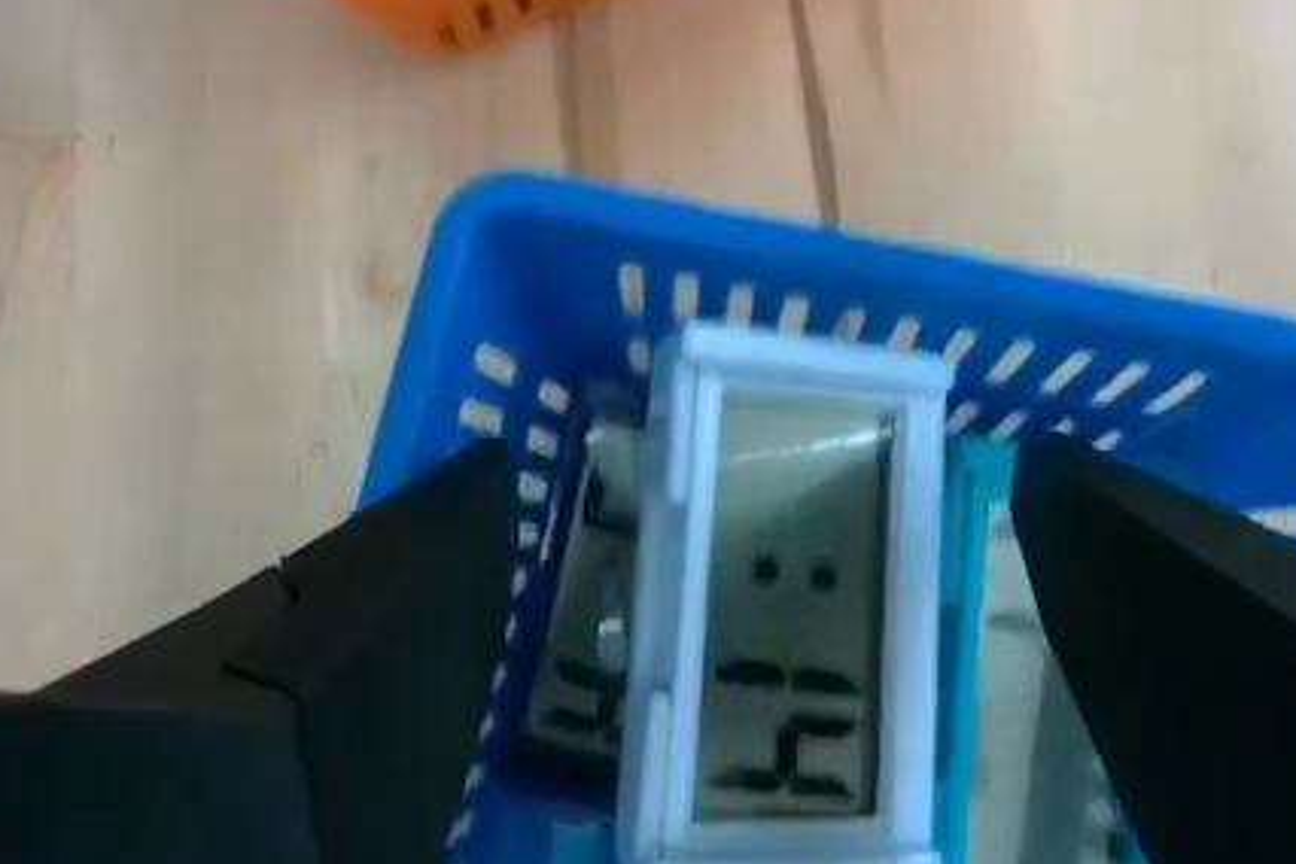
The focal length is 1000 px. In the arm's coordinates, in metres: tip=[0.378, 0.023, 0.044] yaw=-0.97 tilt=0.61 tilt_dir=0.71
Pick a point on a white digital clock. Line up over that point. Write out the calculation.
White digital clock: at (777, 634)
Where the gripper would land: (791, 495)
Error right in the image ≈ -0.003 m
Error up in the image ≈ -0.016 m
Image right, in the arm's axes = (cos(yaw), sin(yaw)) = (cos(-0.97), sin(-0.97)) = (0.565, -0.825)
Image up, in the arm's axes = (-sin(yaw), cos(yaw)) = (0.825, 0.565)
Move = error right × image right + error up × image up = -0.003 × (0.565, -0.825) + (-0.016) × (0.825, 0.565) = (-0.015, -0.007) m
New position = tip + move = (0.378, 0.023) + (-0.015, -0.007) = (0.363, 0.016) m
Length of the move = √((-0.015)² + (-0.007)²) = 0.017 m
Lined up before moving (within 0.02 m)? 0.017 < 0.02, so yes
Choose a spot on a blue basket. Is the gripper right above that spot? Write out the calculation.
Blue basket: at (518, 266)
Where the gripper would land: (791, 495)
Error right in the image ≈ -0.035 m
Error up in the image ≈ 0.029 m
Image right, in the arm's axes = (cos(yaw), sin(yaw)) = (cos(-0.97), sin(-0.97)) = (0.565, -0.825)
Image up, in the arm's axes = (-sin(yaw), cos(yaw)) = (0.825, 0.565)
Move = error right × image right + error up × image up = -0.035 × (0.565, -0.825) + 0.029 × (0.825, 0.565) = (0.004, 0.045) m
New position = tip + move = (0.378, 0.023) + (0.004, 0.045) = (0.382, 0.068) m
Length of the move = √(0.004² + 0.045²) = 0.045 m
Lined up (within 0.02 m)? 0.045 ≥ 0.02, so no
